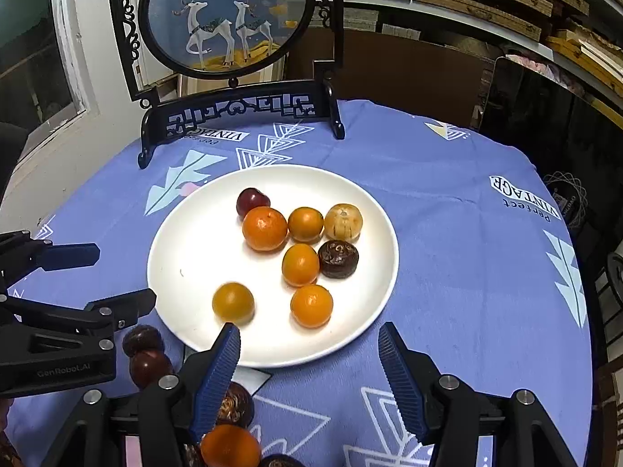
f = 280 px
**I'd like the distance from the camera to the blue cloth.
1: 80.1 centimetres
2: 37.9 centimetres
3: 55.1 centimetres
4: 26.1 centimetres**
4

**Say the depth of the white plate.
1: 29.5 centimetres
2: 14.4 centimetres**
1

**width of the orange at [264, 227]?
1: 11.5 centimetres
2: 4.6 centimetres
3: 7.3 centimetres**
2

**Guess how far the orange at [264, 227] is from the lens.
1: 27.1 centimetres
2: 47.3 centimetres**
1

